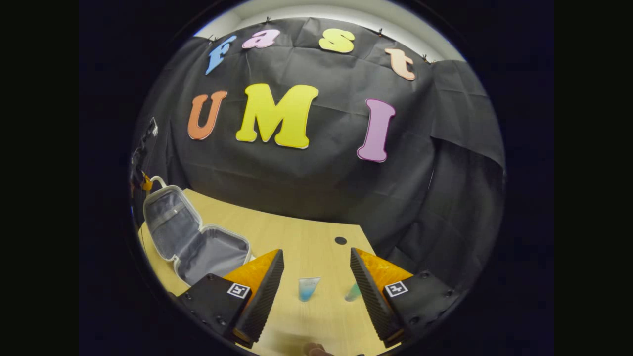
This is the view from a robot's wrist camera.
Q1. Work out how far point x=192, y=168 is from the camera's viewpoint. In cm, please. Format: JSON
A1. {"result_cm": 57.8}

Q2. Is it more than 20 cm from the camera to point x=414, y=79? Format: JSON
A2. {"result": true}

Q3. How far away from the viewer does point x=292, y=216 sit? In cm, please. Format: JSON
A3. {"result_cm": 72.6}

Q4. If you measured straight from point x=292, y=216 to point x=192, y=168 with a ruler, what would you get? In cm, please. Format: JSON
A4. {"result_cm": 58.7}

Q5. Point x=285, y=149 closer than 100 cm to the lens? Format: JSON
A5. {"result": true}

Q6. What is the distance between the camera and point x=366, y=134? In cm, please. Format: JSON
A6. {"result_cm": 64.1}

